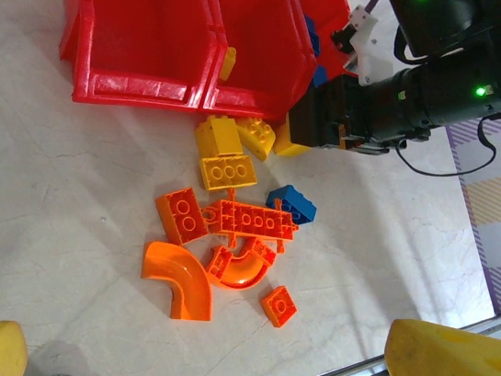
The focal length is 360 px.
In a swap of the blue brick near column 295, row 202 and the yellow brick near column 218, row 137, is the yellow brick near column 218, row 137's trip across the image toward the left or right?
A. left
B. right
B
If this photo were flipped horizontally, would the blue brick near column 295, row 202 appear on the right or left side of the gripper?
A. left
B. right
A
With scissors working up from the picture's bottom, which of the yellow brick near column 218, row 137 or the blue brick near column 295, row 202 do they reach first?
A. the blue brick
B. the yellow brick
A
